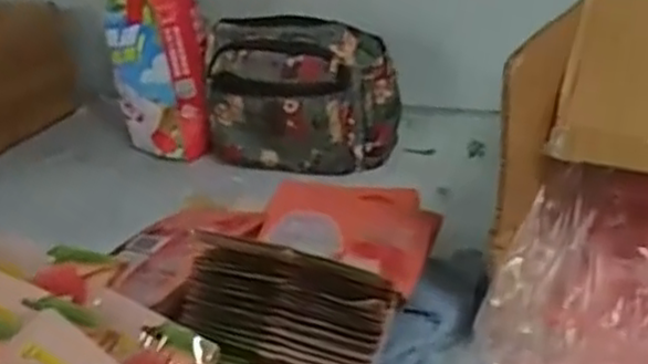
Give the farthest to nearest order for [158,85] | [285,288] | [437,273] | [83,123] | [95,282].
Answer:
[83,123]
[158,85]
[437,273]
[95,282]
[285,288]

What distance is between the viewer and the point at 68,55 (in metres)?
1.378

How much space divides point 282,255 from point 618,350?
0.260 m

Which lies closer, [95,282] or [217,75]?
[95,282]

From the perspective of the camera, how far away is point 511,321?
24.58 inches

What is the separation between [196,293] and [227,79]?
18.88 inches

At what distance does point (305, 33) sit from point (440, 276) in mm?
426

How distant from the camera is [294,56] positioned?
1.026 metres

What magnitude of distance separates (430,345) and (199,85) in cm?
59.0

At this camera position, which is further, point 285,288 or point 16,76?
point 16,76

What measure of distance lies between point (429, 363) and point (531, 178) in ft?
0.608

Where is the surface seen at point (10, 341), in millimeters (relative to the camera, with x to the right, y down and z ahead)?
(-227, 115, 565)

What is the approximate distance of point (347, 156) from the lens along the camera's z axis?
1042mm

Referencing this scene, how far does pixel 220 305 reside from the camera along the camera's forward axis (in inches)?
24.33

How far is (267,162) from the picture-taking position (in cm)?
110.3

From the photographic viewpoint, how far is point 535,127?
581 mm

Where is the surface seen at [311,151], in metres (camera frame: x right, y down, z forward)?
(-0.017, -0.042, 1.048)

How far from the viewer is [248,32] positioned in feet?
3.497

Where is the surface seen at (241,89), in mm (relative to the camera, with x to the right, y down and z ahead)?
(-110, -124, 1043)

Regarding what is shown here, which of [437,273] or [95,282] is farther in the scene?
[437,273]

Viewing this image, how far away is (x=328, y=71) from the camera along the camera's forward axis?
1.003 meters

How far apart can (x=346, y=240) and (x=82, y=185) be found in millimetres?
617

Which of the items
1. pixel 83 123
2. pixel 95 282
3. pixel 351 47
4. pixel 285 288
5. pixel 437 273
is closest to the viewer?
pixel 285 288
